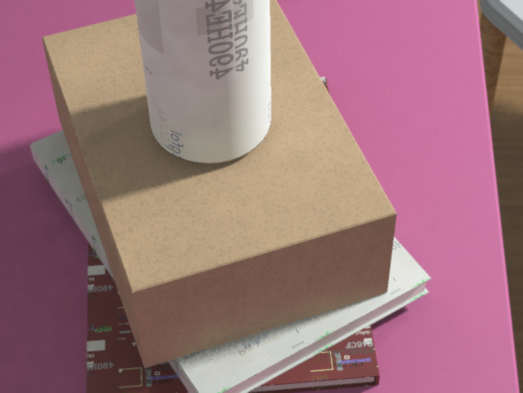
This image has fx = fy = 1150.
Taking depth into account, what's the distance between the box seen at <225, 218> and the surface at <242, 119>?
5.2 cm
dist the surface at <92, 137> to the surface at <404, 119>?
23.4 cm
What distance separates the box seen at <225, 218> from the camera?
59.3 cm
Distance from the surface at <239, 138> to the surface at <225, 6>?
9.2 cm
